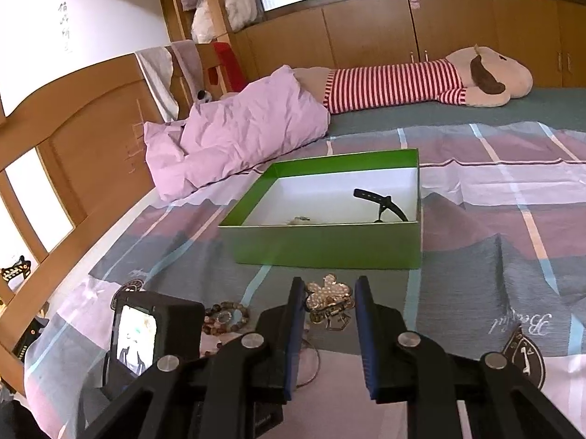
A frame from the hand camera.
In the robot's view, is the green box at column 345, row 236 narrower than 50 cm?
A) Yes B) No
A
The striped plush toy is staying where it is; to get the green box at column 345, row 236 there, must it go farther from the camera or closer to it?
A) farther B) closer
A
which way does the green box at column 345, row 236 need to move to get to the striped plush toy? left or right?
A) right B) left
A
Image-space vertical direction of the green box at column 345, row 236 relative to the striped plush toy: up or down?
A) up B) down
B
